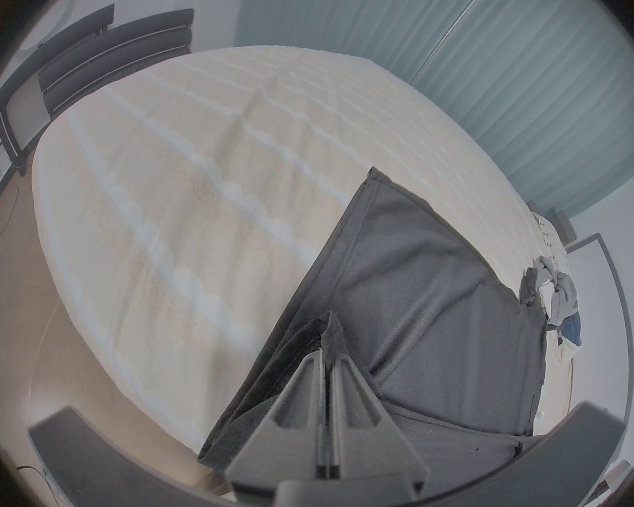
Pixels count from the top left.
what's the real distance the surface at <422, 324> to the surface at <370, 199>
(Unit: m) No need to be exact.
It's about 0.13 m.
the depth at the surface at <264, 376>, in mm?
98 mm, roughly.
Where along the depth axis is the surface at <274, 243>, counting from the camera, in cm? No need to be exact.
The surface at <274, 243> sits about 14 cm away.
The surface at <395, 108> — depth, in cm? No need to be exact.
Estimated at 39 cm.
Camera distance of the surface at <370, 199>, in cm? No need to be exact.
It's about 19 cm away.
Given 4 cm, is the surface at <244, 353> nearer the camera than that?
No
